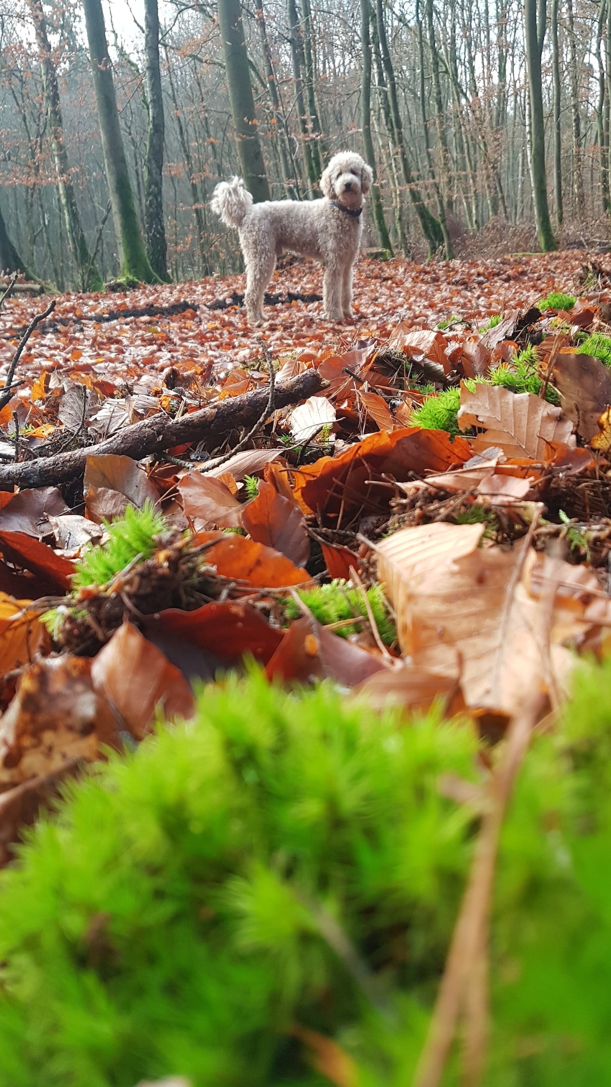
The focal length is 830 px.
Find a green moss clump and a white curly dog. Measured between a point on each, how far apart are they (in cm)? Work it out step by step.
Green moss clump: pixel (345, 608), depth: about 35.7 cm
White curly dog: pixel (302, 232), depth: about 240.6 cm
Gap across the image: about 93.0 cm
Depth gap = 240.6 - 35.7 = 204.9 cm
Total distance = sqrt(gap across the image^2 + depth gap^2) = sqrt(93.0^2 + 204.9^2) = 225.0 cm
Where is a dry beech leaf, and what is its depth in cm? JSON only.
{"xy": [467, 611], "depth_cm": 30.4}
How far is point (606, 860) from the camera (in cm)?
19.1
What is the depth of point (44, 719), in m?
0.29
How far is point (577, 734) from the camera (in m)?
0.21
